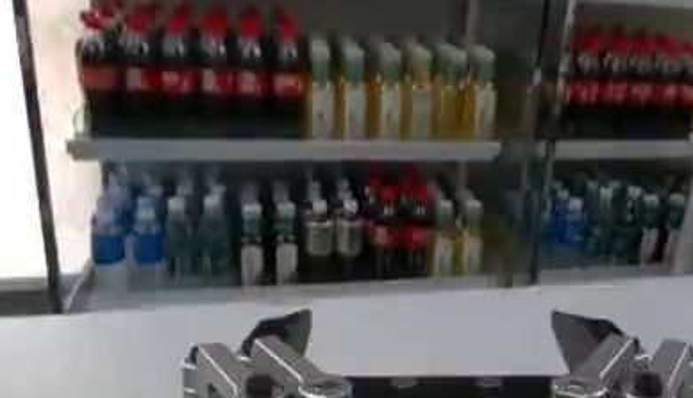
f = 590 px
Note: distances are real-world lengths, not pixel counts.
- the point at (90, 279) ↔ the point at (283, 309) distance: 0.9 m
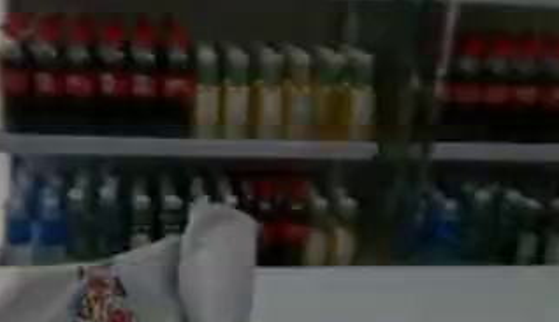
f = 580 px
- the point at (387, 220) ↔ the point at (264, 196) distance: 0.3 m
